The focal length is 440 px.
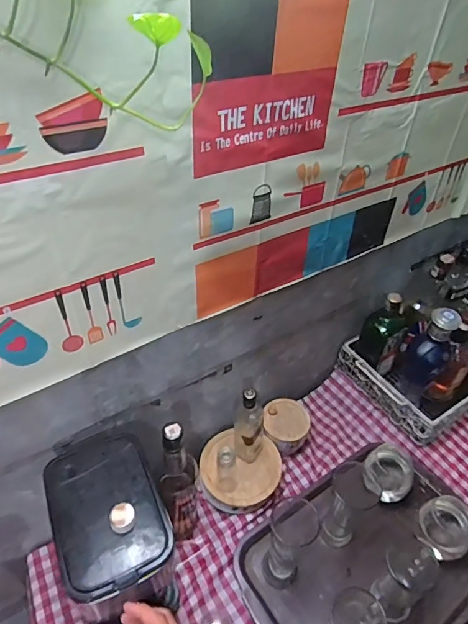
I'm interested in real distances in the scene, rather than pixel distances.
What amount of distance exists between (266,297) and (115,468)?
34.2 centimetres

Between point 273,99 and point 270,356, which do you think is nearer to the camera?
point 273,99

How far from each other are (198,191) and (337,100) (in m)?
0.231

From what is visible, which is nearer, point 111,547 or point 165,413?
point 111,547

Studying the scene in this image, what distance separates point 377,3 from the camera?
52.6cm

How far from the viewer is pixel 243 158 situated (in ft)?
1.808

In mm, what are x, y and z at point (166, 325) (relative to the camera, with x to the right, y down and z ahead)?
(-99, 20, 647)

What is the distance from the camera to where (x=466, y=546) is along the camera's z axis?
763 millimetres

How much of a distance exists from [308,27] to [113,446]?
0.605 metres

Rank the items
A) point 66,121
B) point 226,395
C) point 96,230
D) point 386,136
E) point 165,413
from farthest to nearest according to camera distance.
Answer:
1. point 226,395
2. point 165,413
3. point 386,136
4. point 96,230
5. point 66,121

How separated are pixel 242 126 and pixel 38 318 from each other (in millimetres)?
332

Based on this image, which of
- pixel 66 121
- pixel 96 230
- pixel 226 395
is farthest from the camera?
pixel 226 395

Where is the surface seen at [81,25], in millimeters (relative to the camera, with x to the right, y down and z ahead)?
(-132, -247, 374)

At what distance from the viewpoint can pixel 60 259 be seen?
489 millimetres

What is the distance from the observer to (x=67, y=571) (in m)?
0.525

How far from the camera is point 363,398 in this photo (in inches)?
38.27

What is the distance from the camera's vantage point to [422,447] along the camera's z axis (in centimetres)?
88.0

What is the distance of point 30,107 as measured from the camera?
1.273 feet

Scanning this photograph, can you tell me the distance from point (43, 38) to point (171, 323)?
383mm

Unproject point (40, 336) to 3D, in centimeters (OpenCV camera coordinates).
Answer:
(-23.2, 2.9, 53.2)

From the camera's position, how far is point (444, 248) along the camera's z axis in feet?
3.352

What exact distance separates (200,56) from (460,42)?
1.605 ft

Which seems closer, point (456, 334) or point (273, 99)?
point (273, 99)
